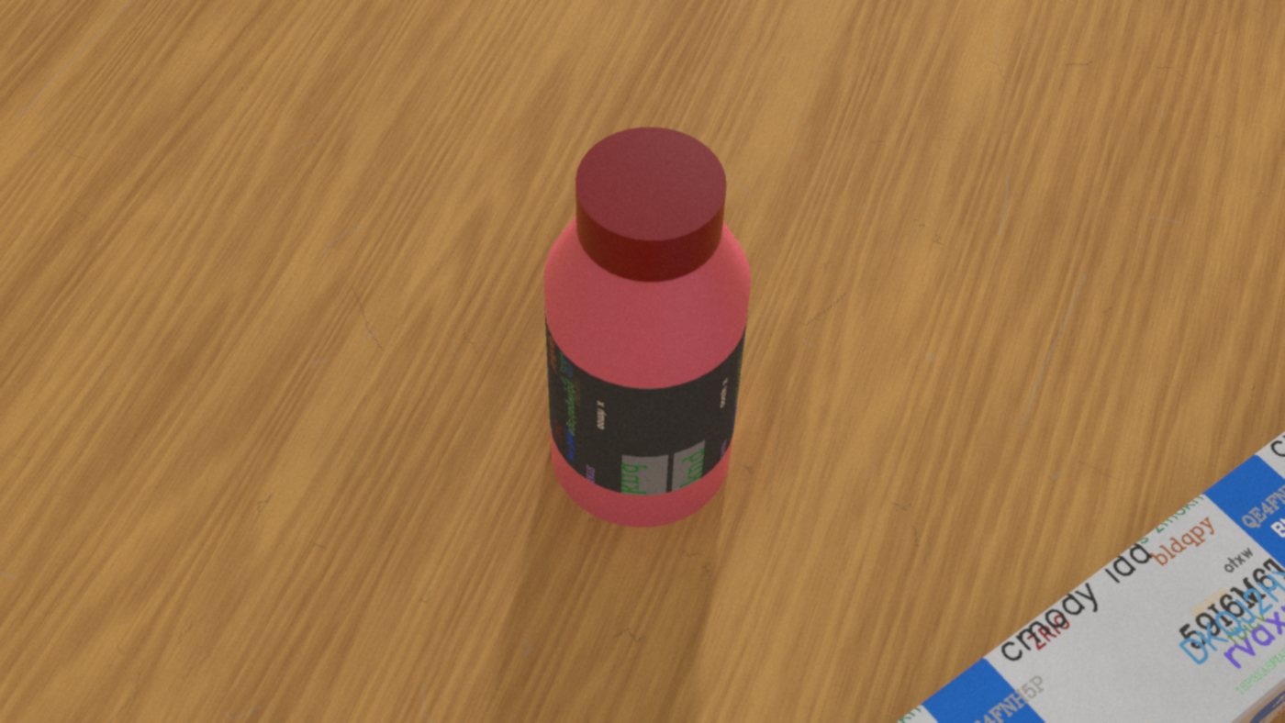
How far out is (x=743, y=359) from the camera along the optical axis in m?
0.426

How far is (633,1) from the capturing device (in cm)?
50.3

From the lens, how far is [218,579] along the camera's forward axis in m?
0.387

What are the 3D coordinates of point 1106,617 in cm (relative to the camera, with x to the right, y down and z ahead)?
(9.4, 5.2, 33.8)

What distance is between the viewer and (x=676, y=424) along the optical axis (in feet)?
1.189

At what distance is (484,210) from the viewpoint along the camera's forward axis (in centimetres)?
45.3

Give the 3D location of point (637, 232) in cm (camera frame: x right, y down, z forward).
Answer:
(-0.1, -2.5, 32.2)

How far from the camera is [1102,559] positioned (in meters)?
0.395

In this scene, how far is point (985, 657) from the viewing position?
333 millimetres

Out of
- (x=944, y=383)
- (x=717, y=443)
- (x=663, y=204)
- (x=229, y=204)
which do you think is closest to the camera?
(x=663, y=204)

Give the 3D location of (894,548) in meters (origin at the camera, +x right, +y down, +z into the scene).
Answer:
(0.060, 0.044, 0.395)

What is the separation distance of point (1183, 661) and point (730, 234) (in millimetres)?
126

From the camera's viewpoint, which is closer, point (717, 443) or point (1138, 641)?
point (1138, 641)

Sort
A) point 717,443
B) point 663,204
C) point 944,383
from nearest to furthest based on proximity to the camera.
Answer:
point 663,204 → point 717,443 → point 944,383

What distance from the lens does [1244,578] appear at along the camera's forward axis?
344 mm

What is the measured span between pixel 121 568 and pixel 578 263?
0.137m

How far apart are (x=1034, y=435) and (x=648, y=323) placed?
4.98 inches

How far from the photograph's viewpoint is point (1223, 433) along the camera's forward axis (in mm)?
416

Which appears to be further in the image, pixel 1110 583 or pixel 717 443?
pixel 717 443

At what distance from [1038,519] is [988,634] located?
0.113ft

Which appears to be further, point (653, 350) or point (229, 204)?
point (229, 204)

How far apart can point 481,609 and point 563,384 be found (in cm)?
5.9

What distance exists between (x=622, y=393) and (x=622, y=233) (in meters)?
0.043
